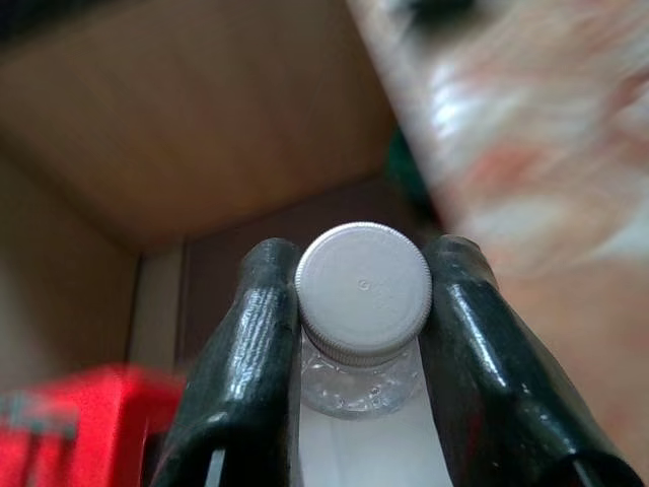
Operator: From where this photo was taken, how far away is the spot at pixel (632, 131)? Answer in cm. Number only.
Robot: 27.8
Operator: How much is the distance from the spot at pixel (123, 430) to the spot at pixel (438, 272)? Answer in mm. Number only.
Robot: 680
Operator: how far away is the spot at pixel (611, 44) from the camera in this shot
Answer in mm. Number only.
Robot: 333
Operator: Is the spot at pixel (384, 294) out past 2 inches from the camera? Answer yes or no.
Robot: yes
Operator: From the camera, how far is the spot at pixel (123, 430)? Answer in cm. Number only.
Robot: 61.2
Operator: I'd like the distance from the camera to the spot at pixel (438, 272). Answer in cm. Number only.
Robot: 8.6
